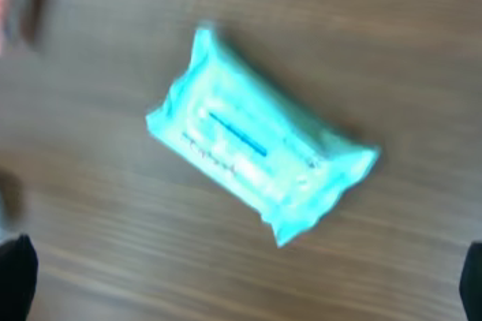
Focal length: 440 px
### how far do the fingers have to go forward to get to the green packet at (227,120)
~16.8 centimeters

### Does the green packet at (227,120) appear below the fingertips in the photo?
no

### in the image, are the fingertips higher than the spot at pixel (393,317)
yes

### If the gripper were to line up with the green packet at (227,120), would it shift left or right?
left

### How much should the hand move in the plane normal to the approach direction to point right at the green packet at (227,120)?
1.4 centimeters to the left, 5.3 centimeters down

